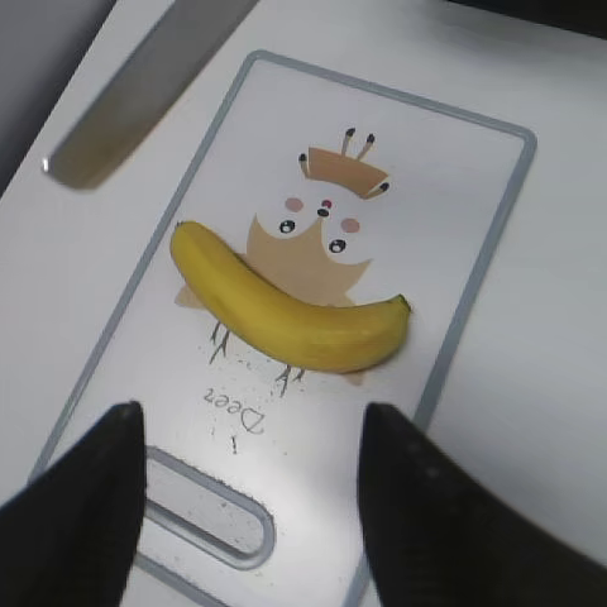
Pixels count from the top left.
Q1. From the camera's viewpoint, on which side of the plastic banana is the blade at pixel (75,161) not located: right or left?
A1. right

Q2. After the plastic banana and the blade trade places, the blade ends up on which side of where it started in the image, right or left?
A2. right

